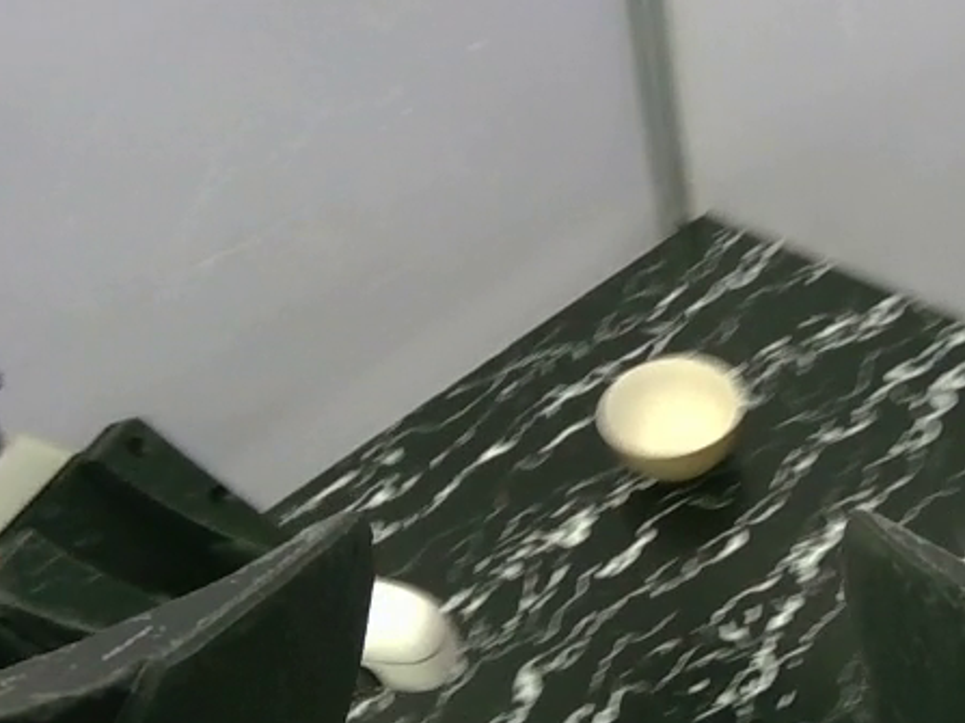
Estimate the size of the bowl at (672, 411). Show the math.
Real size ≈ 12.1 cm
Edge pixels: (625, 463), (724, 364)
Size in pixels = √((724 - 625)² + (463 - 364)²) = 140 px
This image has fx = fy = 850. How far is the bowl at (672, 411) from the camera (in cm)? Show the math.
Distance = focal length · real size / size in pixels = 850 · 12.1 / 140 = 73.5 cm
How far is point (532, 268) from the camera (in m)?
0.919
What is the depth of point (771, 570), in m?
0.641
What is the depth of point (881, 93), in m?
0.723
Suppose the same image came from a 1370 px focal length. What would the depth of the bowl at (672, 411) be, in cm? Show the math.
Distance = focal length · real size / size in pixels = 1370 · 12.1 / 140 = 118.4 cm
